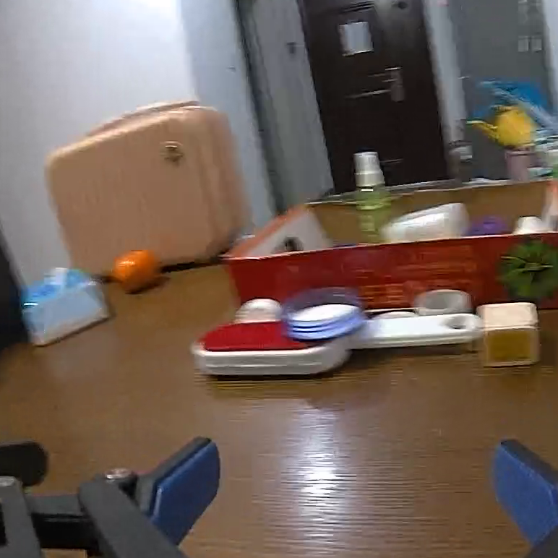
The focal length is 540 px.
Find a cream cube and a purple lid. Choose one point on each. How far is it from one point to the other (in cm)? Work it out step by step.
Cream cube: pixel (509, 332), depth ~ 37.0 cm
Purple lid: pixel (322, 314), depth ~ 43.4 cm
Gap across the image ~ 13.7 cm
Depth gap = 43.4 - 37.0 = 6.4 cm
Distance = sqrt(gap across the image**2 + depth gap**2) = sqrt(13.7**2 + 6.4**2) = 15.1 cm
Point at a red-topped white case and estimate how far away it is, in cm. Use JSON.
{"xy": [272, 350], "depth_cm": 42.0}
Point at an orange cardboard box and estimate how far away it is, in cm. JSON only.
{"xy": [407, 266], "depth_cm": 46.9}
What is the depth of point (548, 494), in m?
0.106
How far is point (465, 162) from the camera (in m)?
4.238
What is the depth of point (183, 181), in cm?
73.7
